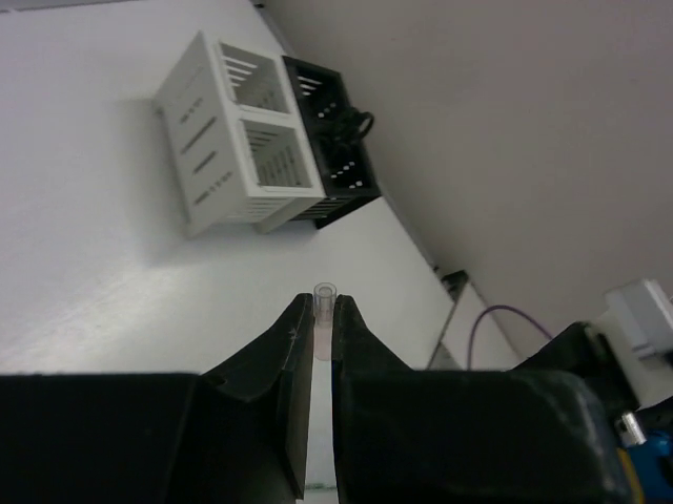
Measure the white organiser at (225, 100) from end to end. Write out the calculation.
Actual size ≈ 23.0 cm
Edges: (212, 39), (261, 231)
Apparent size = √((261 - 212)² + (231 - 39)²) = 198 px
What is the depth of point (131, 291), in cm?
41.3
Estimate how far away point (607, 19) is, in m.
0.558
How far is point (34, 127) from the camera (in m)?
0.398
